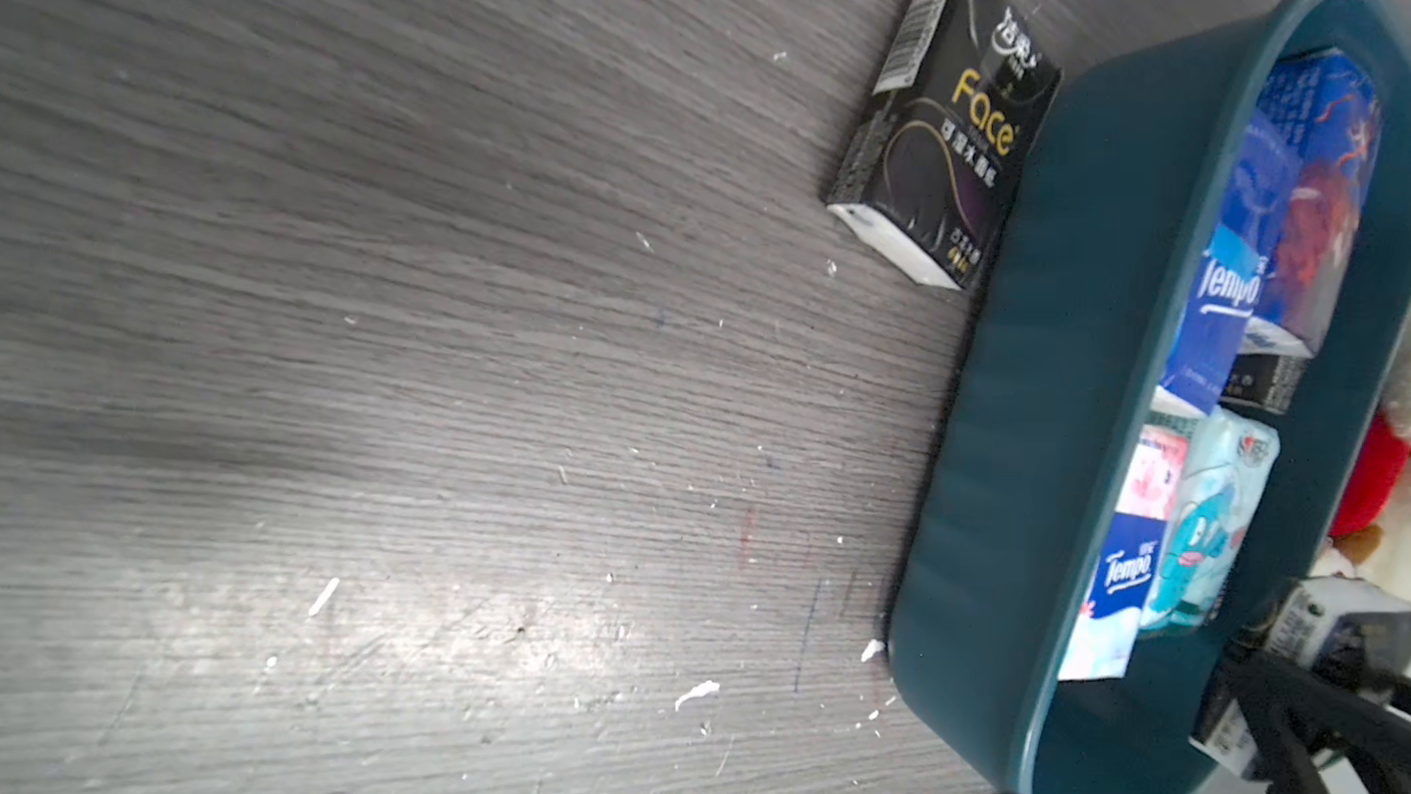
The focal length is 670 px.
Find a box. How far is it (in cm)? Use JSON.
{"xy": [963, 91], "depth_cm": 17.1}
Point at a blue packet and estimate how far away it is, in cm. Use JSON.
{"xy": [1223, 296], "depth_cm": 18.5}
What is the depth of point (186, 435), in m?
0.13
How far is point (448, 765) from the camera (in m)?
0.17
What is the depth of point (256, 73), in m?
0.12
